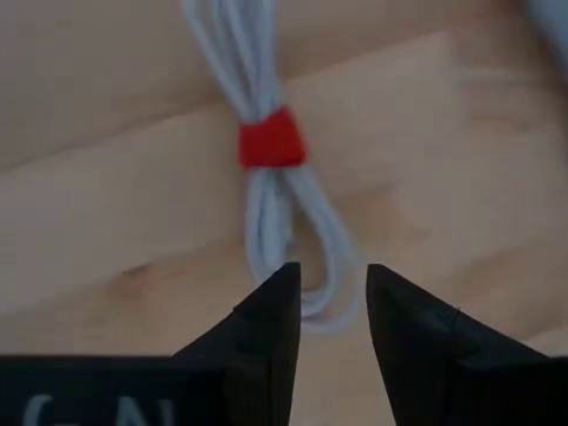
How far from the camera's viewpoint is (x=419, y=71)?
0.496 ft

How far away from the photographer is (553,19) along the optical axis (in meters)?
0.14

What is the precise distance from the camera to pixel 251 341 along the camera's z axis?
62mm

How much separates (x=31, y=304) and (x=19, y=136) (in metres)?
0.07

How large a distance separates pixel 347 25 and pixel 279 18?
0.03m

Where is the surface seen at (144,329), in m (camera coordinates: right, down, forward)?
(-0.058, 0.049, 0.163)

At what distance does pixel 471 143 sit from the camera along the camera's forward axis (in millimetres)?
160

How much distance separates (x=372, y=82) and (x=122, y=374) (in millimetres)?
142

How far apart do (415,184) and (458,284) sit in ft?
0.18

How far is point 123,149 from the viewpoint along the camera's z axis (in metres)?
0.15

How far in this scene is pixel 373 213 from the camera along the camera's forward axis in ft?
0.53

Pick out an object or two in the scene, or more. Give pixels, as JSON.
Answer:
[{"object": "red band", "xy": [272, 140]}]

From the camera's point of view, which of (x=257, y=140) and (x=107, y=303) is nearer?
(x=257, y=140)

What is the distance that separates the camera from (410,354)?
0.07 m

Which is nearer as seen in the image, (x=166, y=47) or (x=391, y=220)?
(x=166, y=47)

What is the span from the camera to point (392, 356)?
8.2cm

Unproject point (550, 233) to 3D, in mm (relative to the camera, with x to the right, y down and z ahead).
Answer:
(126, 10, 173)

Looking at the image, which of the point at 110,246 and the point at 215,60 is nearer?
the point at 215,60
